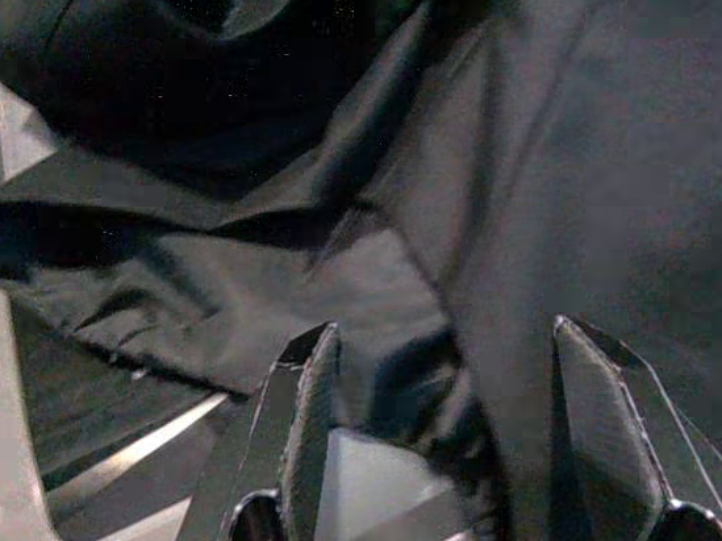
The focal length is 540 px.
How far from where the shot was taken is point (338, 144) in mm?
131

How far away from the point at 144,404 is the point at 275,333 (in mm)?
36

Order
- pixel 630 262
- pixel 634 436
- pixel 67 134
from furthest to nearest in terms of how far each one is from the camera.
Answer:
pixel 67 134 > pixel 630 262 > pixel 634 436

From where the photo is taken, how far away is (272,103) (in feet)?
0.46

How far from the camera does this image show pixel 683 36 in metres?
0.11

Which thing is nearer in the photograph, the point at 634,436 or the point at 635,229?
the point at 634,436

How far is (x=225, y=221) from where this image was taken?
139mm

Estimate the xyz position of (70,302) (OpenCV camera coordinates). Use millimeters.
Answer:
(-74, 8, 138)

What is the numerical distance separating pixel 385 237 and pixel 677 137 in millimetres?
66

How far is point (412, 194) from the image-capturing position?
130 millimetres

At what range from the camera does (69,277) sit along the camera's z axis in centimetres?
14.3

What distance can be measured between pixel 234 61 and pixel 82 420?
99mm

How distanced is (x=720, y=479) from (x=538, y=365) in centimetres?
4.3

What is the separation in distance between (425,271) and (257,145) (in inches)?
2.26

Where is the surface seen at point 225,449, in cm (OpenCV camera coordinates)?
(-1.8, 2.3, 7.1)

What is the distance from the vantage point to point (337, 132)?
5.25 inches

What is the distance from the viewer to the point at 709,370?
0.10 metres

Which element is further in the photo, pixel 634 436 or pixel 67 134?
pixel 67 134

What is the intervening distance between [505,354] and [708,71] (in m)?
0.07

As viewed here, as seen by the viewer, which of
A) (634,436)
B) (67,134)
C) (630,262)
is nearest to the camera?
(634,436)

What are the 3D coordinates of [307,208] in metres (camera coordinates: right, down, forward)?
(-0.013, -0.015, 0.132)

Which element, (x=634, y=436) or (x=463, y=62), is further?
(x=463, y=62)

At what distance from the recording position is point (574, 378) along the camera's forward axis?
0.295ft
